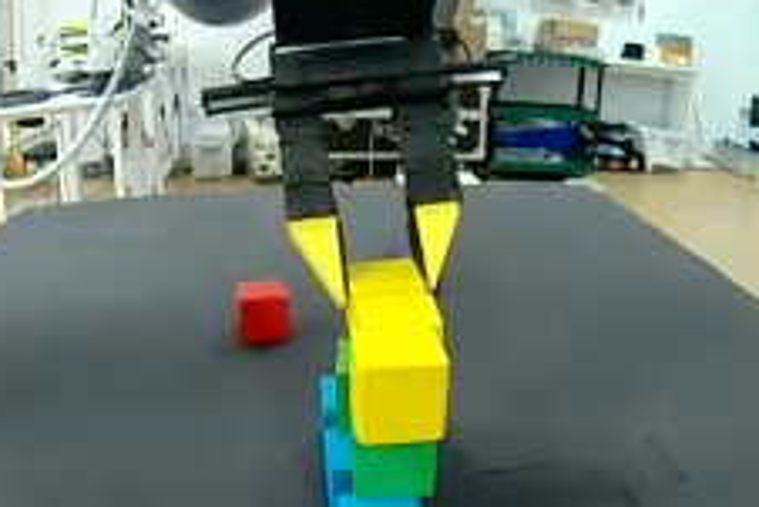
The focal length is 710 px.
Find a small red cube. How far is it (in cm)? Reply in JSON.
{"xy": [266, 303], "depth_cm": 42.1}
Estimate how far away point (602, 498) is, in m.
0.309
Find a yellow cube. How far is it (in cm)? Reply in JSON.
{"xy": [401, 364], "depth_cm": 22.6}
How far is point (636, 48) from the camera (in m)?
4.446
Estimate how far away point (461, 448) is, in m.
0.340
